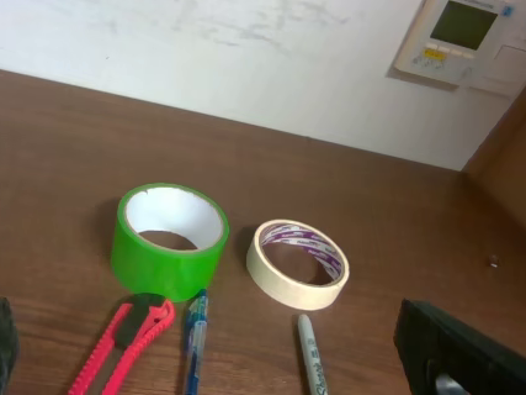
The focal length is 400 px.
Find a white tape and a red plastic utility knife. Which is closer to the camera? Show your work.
White tape: at (302, 295), depth ≈ 33.0 cm
Red plastic utility knife: at (143, 319), depth ≈ 27.8 cm
Depths: 27.8 < 33.0
Closer: red plastic utility knife
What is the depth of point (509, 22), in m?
0.570
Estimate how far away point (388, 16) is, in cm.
56.3
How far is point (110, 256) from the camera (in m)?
0.334
